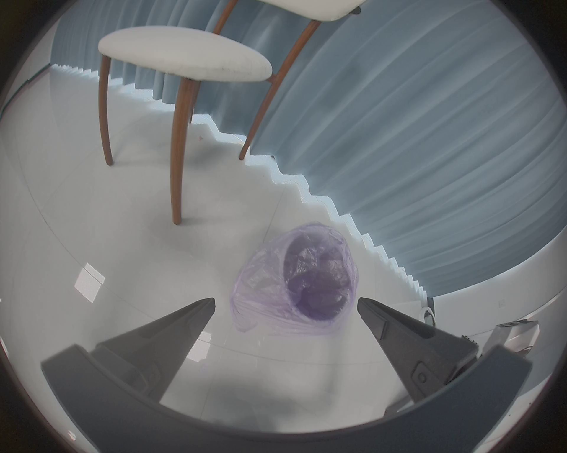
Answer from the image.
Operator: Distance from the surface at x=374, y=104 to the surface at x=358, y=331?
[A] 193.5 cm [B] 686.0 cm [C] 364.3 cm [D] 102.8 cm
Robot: [D]
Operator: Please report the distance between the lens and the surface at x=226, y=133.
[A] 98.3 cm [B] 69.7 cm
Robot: [B]
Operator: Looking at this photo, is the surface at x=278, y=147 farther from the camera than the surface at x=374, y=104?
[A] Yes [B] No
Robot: [A]
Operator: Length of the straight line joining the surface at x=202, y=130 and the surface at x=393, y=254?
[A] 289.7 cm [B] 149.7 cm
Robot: [B]
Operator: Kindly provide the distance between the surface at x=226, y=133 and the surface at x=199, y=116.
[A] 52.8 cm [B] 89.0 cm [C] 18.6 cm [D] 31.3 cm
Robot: [C]
